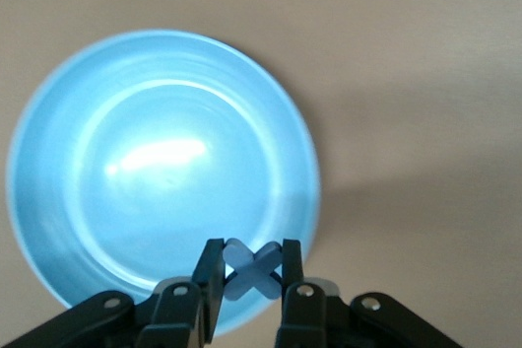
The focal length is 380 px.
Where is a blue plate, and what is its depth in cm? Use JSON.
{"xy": [160, 144], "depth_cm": 26.1}
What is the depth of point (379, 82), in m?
0.259
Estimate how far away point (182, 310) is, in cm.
10.7
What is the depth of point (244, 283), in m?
0.151
